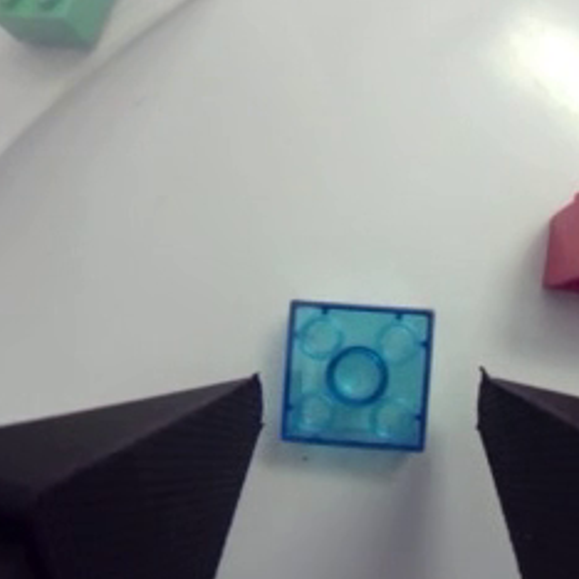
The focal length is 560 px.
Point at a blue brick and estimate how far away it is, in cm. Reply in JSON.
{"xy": [360, 347], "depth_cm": 11.8}
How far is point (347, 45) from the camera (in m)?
0.149
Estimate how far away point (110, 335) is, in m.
0.138
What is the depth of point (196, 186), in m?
0.144
